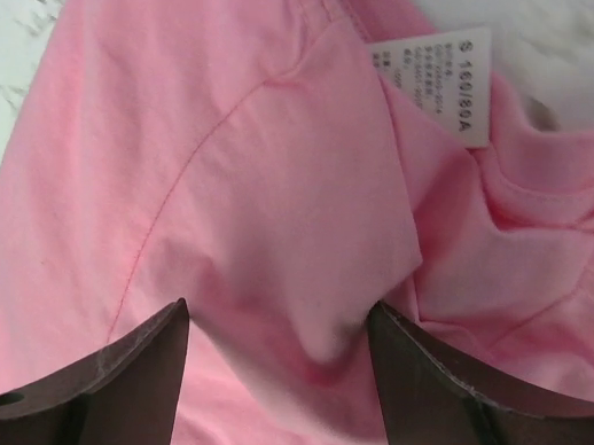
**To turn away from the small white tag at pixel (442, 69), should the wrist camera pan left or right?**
left

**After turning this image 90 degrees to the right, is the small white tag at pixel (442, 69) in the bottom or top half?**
bottom

